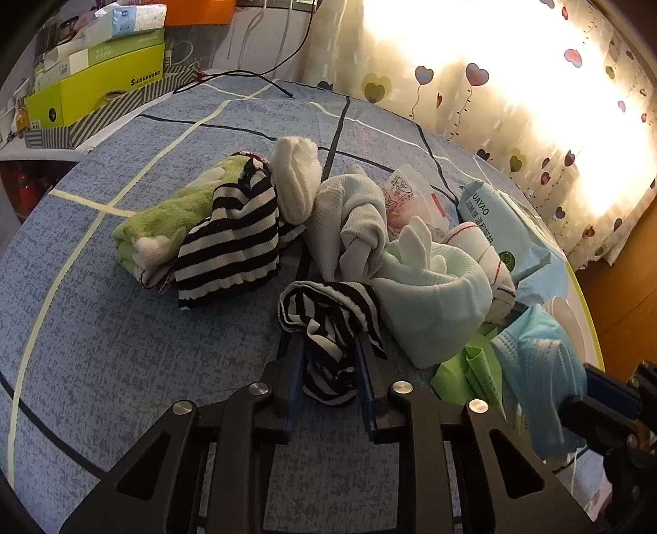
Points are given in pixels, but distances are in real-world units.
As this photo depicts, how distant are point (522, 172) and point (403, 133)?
1.547ft

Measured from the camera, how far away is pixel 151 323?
0.11m

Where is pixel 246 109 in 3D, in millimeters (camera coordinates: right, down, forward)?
(-107, -224, 274)

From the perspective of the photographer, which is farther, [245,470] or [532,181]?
[532,181]

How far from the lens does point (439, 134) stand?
1.807 feet

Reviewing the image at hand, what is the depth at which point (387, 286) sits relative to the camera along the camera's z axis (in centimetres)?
12.1

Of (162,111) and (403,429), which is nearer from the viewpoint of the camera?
(403,429)

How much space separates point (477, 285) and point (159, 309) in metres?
0.16

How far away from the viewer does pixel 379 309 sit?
12.9 centimetres

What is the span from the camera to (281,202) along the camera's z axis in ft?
0.42

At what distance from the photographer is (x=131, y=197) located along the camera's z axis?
146 millimetres

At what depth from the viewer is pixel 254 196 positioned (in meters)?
0.11

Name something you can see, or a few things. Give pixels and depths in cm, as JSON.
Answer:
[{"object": "blue checked tabletop", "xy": [123, 329], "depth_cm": 10.0}]

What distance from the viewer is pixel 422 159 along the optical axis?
0.34 metres

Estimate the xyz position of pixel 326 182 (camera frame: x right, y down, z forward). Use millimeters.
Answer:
(0, -58, 150)

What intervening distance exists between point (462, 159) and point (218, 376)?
0.55m

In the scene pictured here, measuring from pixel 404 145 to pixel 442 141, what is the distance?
180mm

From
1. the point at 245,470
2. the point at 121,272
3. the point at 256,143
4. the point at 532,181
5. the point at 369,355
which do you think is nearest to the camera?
the point at 245,470
